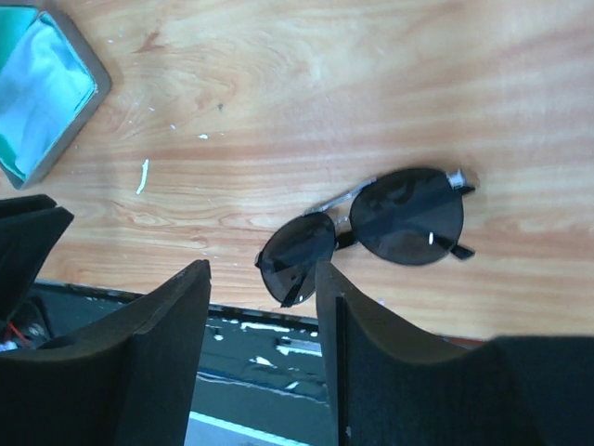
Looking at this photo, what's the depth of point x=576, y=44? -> 0.179 m.
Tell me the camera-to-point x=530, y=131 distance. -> 0.198 m.
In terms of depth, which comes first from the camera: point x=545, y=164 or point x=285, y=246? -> Point x=545, y=164.
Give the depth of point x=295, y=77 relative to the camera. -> 0.232 m.
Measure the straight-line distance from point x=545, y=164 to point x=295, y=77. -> 0.139 m.
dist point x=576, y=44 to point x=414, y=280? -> 0.144 m.
